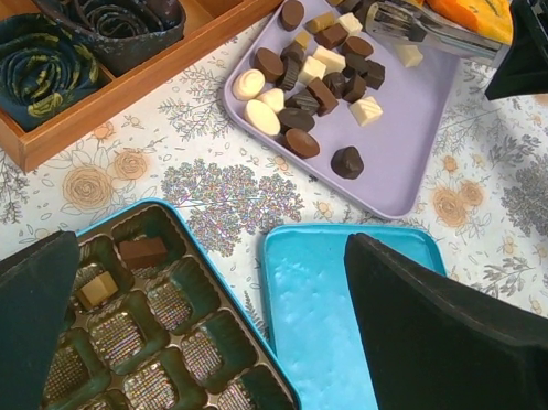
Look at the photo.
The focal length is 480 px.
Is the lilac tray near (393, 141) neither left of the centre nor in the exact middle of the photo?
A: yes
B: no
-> A: yes
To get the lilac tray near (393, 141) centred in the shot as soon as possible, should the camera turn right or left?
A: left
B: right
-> B: right
